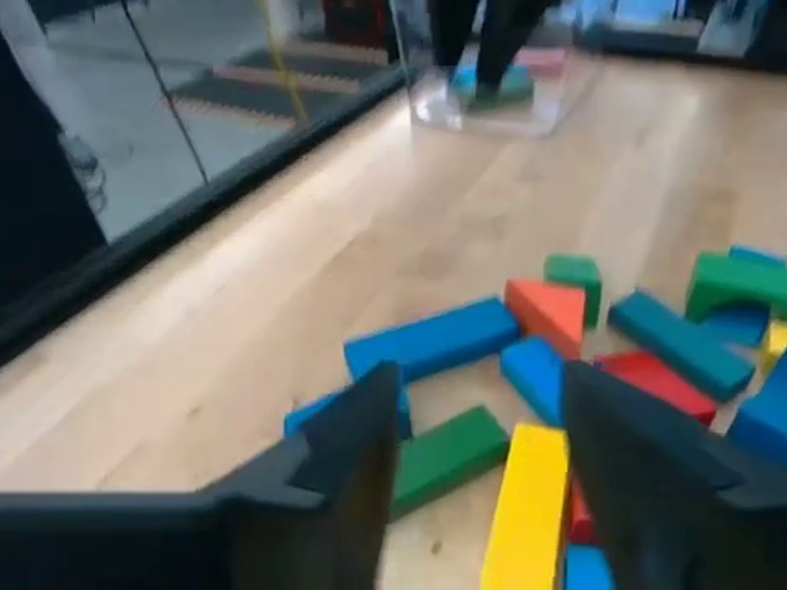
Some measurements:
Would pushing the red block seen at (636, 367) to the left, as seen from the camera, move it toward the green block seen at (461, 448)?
yes
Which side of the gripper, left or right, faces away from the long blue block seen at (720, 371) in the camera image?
left
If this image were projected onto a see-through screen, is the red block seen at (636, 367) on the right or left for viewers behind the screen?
left
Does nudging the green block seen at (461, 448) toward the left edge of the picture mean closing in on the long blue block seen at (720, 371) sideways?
no
